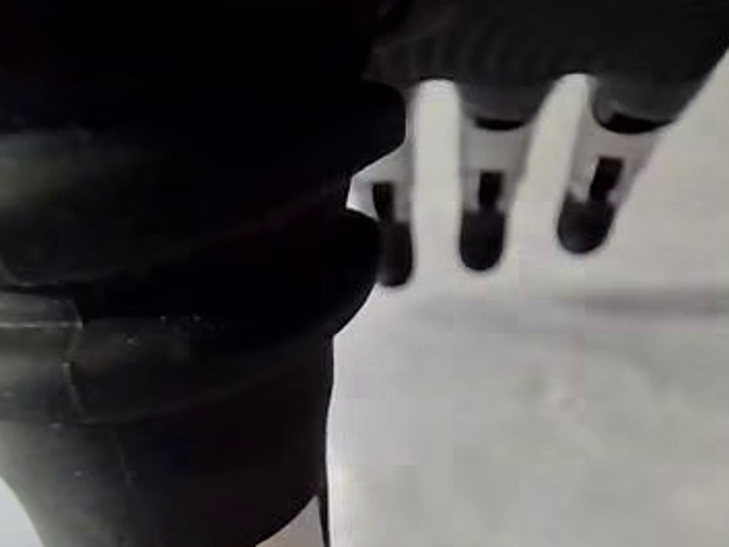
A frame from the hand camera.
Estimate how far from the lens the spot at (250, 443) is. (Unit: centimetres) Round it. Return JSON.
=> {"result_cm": 7}
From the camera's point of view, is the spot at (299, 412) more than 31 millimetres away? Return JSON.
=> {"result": true}
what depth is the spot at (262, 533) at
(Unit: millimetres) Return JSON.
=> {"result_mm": 71}
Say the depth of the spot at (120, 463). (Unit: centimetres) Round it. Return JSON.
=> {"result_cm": 6}
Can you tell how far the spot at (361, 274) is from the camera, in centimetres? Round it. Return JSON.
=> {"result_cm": 7}
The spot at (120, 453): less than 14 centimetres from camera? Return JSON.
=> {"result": true}
